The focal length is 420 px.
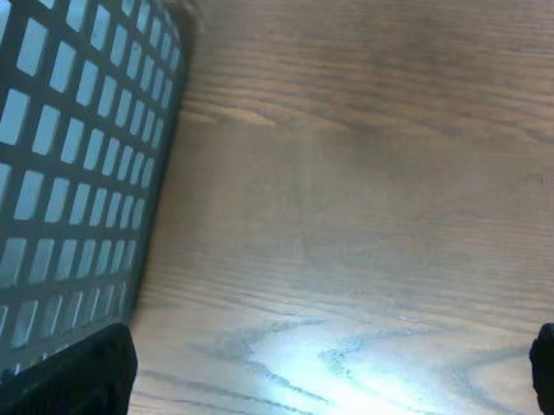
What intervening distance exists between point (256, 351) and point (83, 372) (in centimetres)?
32.4

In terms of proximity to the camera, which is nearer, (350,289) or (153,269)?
(350,289)

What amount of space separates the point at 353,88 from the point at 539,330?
284mm

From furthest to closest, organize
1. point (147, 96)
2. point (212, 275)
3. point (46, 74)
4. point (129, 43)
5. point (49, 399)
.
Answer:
point (212, 275) > point (147, 96) > point (129, 43) > point (46, 74) > point (49, 399)

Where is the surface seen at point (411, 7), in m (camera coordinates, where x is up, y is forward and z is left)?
(0.202, 0.399, -0.136)

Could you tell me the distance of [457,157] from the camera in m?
0.37

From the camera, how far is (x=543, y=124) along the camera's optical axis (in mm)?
361

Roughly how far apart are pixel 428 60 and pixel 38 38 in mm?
322

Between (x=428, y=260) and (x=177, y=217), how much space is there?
245 millimetres

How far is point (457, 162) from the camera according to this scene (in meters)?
0.37

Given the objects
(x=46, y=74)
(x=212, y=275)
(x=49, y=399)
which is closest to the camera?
(x=49, y=399)

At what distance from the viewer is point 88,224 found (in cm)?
29.7

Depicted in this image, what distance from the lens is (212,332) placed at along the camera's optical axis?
403 mm

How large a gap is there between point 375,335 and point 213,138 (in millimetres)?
247

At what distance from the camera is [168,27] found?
1.184 feet

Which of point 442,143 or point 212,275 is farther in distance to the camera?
point 212,275

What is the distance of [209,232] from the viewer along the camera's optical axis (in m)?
0.41

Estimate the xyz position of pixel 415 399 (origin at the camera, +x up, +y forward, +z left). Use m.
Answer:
(-0.172, 0.360, -0.125)

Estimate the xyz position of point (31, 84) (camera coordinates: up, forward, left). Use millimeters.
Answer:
(61, 219, 120)

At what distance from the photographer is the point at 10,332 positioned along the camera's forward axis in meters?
0.24

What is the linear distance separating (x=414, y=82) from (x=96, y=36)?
0.901 ft

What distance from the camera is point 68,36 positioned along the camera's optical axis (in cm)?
23.9

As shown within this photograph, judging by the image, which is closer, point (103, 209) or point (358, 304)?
point (103, 209)
